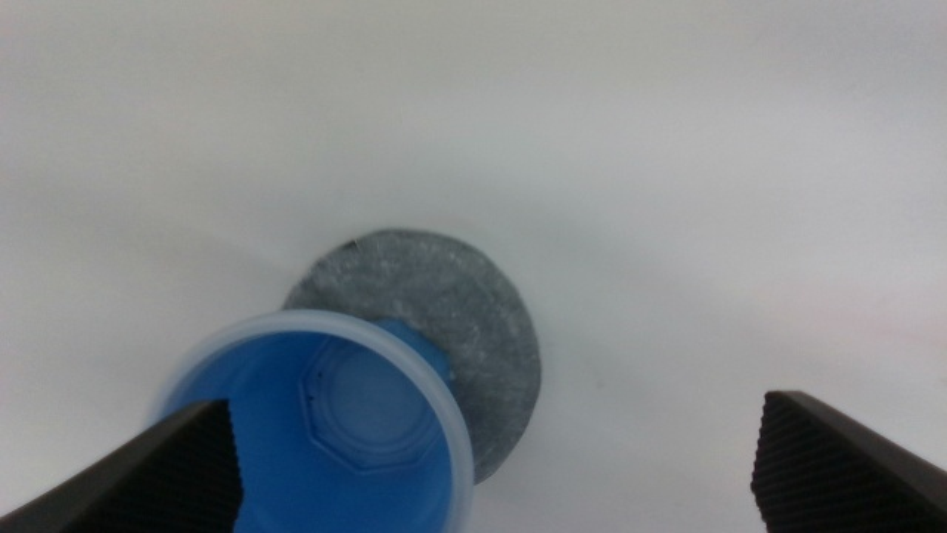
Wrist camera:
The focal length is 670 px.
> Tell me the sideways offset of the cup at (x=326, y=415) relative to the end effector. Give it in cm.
5.5 centimeters left.
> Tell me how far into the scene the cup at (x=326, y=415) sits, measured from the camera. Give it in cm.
22.1 centimeters.
